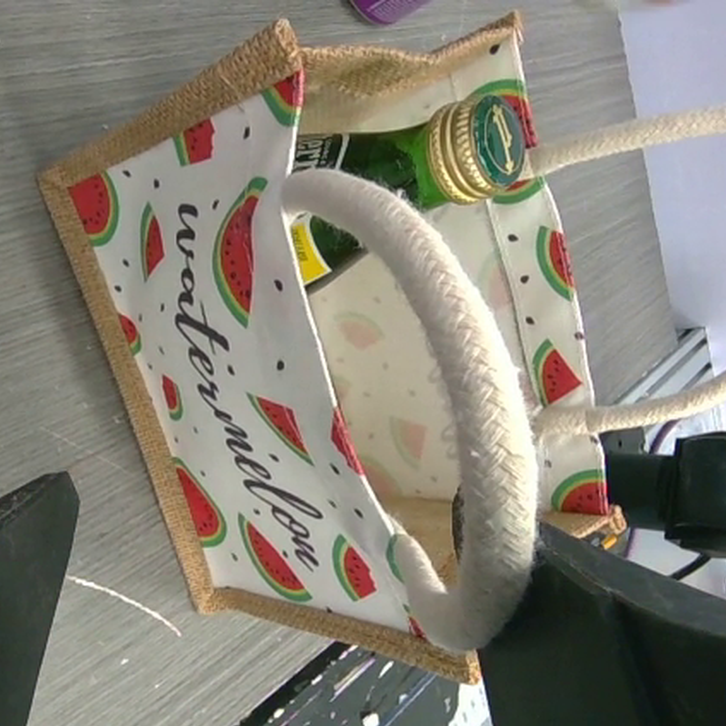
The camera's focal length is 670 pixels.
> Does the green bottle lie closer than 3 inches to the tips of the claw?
no
